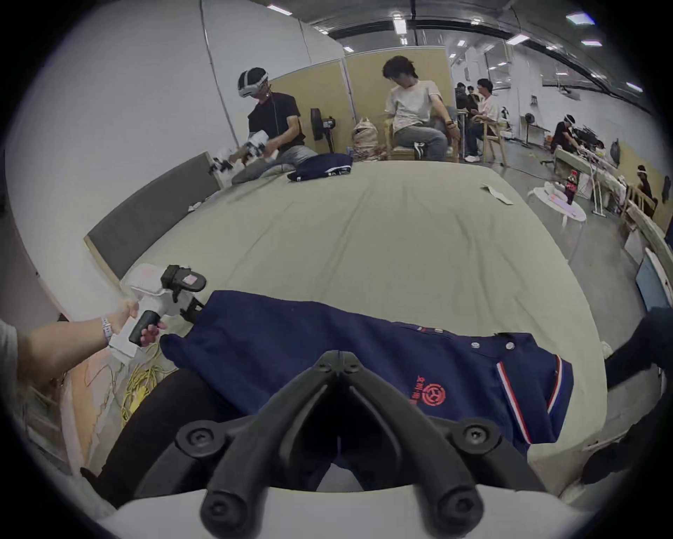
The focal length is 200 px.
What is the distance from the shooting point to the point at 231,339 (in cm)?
30.3

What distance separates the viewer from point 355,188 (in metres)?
0.719

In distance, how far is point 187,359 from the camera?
0.268 metres

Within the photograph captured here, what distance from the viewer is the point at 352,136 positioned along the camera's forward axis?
1677 mm

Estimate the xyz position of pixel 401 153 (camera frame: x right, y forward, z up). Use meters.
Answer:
(0.500, 1.316, 0.892)

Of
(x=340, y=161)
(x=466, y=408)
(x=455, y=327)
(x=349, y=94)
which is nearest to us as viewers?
(x=466, y=408)

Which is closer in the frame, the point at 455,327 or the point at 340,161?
the point at 455,327

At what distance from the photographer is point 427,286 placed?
1.071ft

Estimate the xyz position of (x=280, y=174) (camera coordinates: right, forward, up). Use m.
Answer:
(-0.378, 1.229, 0.645)

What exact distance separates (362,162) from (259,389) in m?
1.142

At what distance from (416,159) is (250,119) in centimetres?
133.0

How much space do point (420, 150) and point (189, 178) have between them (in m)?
1.721

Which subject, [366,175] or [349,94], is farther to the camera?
[349,94]

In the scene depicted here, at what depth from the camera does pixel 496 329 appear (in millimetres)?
234

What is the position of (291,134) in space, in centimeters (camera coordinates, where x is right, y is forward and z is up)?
(-32.5, 119.7, 96.4)

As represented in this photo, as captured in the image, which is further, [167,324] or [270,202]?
[270,202]

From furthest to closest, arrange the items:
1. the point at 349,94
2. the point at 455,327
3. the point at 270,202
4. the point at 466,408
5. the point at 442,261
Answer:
the point at 349,94, the point at 270,202, the point at 442,261, the point at 455,327, the point at 466,408

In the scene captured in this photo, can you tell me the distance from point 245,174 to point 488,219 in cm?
166.7

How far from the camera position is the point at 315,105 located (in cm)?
159.2

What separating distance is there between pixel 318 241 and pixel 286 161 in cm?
115.1

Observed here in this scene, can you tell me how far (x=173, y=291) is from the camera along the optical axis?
287mm

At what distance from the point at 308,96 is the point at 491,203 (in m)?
2.040

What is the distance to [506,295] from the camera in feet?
0.878
